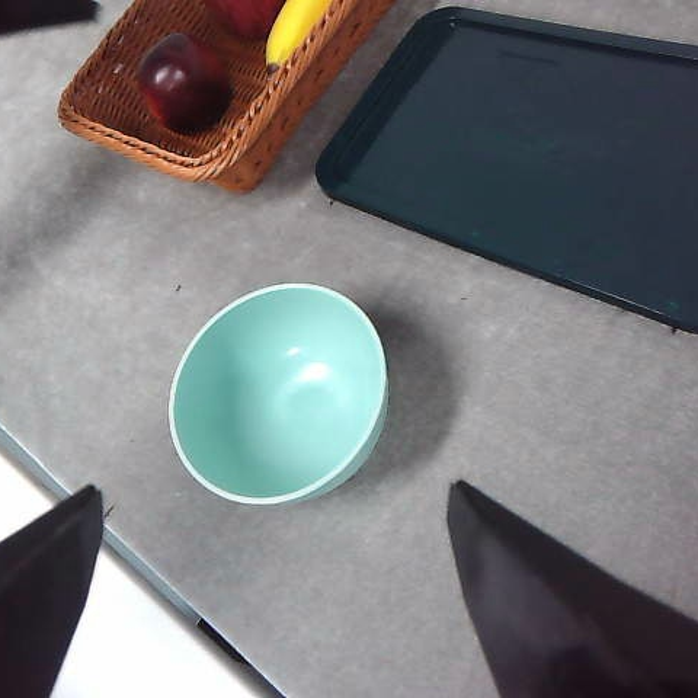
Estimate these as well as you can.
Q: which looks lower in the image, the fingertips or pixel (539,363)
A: In the image, the fingertips appear lower than pixel (539,363).
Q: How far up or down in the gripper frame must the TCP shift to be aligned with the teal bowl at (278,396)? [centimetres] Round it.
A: You'd move 9 cm down.
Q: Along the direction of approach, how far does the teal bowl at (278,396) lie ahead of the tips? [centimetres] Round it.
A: The teal bowl: 24 cm.
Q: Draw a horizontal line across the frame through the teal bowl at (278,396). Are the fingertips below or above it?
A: The fingertips appear below the teal bowl at (278,396) in the frame.
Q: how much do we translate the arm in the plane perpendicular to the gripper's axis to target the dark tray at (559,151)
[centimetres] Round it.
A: Slide 16 cm right and 4 cm up.
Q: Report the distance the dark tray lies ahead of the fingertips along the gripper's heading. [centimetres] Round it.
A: The dark tray: 29 cm.
